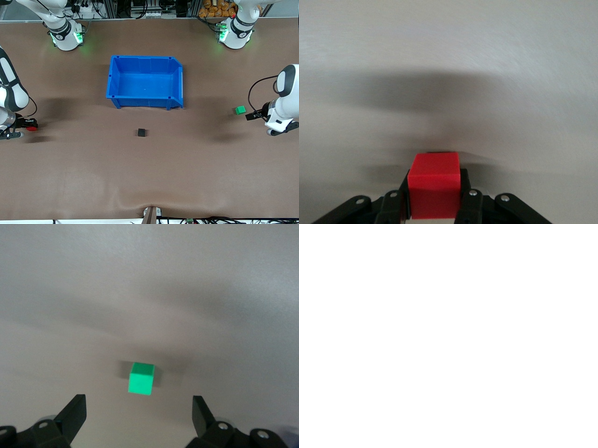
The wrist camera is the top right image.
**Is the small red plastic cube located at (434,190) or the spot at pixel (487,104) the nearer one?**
The small red plastic cube located at (434,190)

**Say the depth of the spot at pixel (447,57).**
Roughly 0.139 m

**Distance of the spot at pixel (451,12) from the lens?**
Roughly 0.133 m

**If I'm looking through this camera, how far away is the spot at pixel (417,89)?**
Roughly 0.146 m

